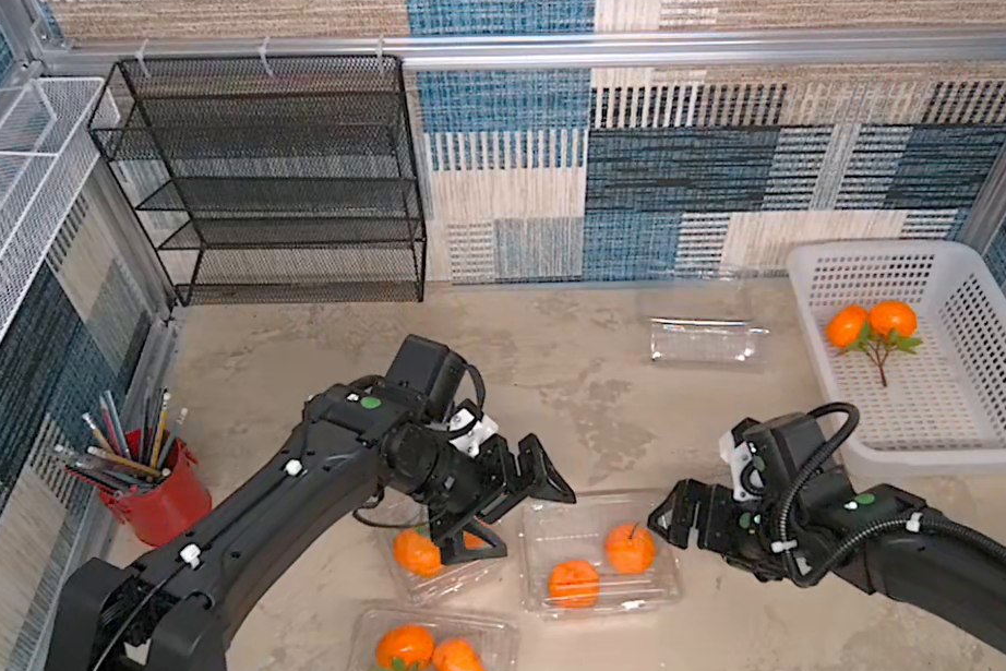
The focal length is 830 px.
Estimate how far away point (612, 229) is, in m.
1.202
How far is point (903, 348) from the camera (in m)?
1.110
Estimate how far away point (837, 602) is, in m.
0.919
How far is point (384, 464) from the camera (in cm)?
62.5
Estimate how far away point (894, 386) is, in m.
1.100
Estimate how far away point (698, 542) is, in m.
0.791
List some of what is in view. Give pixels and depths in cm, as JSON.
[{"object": "orange pair with leaves", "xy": [878, 327], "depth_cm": 111.8}, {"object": "white plastic perforated basket", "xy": [926, 356], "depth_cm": 113.9}, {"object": "orange in middle container", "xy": [575, 583], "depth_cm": 89.4}]
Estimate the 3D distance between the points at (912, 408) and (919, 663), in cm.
34.0
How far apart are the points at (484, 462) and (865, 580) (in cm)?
33.3
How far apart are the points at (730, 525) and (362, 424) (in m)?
0.379
